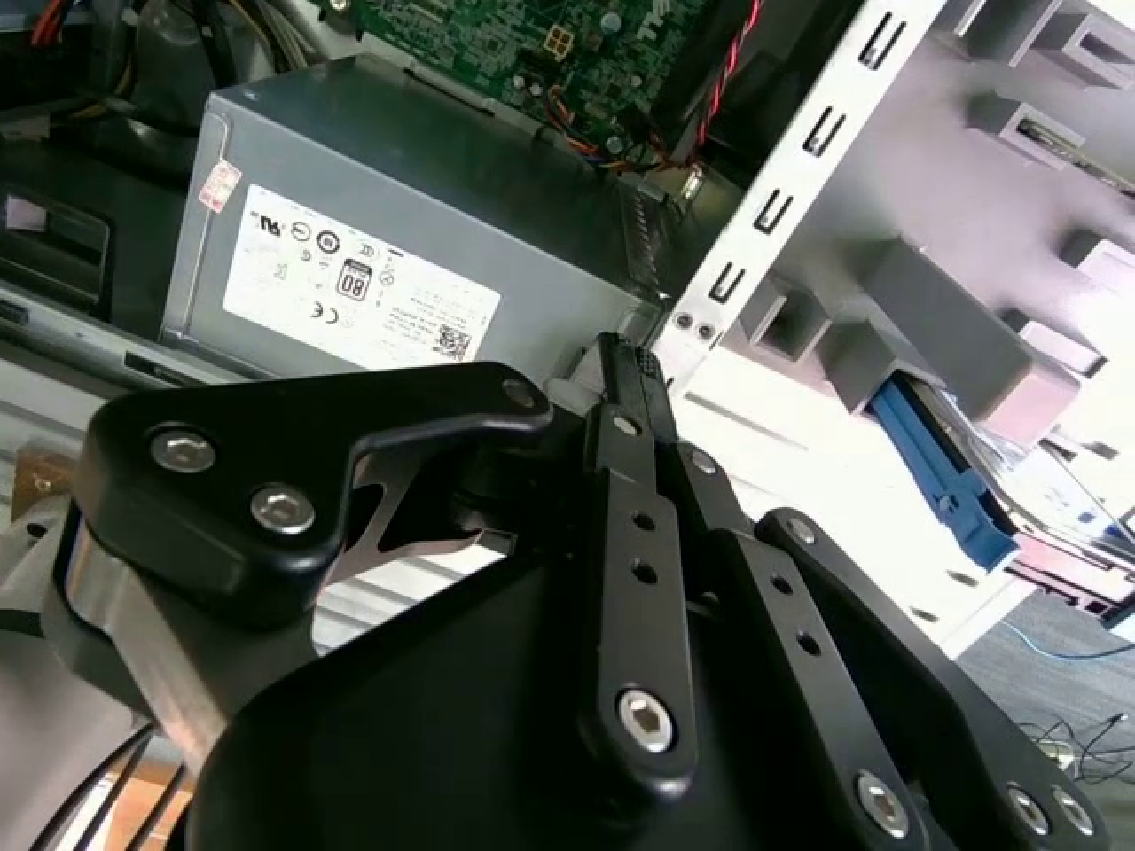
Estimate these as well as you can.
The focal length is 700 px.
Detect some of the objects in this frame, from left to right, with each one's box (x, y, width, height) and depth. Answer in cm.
1. black cable: [96, 96, 103, 42], 31.5 cm
2. gray metal power supply: [163, 57, 498, 324], 20.0 cm
3. black cable: [192, 0, 46, 89], 29.7 cm
4. green circuit board: [349, 0, 359, 142], 30.0 cm
5. red wire: [697, 0, 66, 147], 17.0 cm

